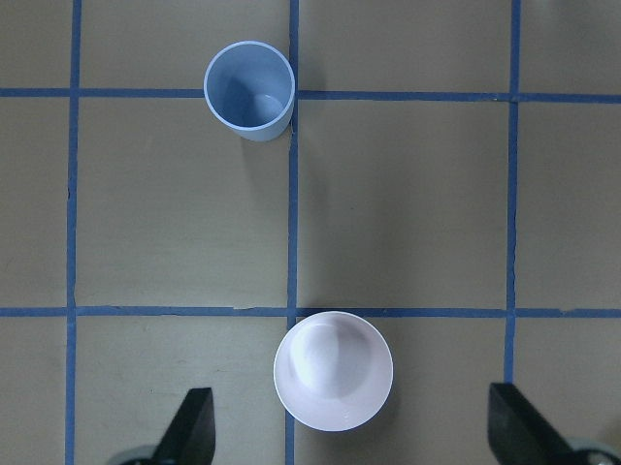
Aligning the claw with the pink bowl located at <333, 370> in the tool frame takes 0.007 meters right and 0.129 meters down.
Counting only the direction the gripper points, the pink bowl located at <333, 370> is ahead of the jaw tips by 0.320 meters.
